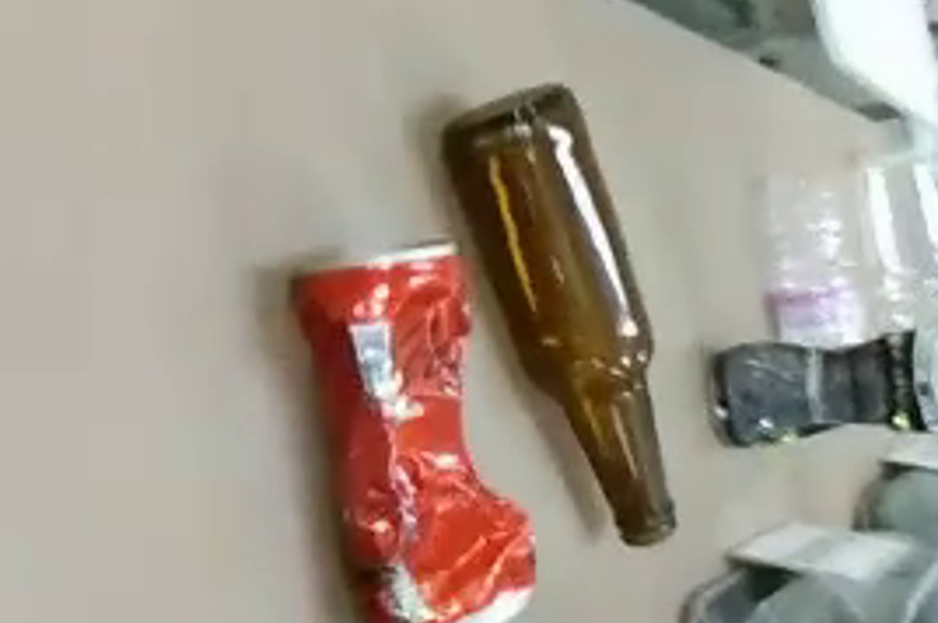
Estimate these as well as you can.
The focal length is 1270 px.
gripper opening for the brown bottle near [519, 152]:
5.0 centimeters
distance from camera to the crushed red can:
38.2 centimeters
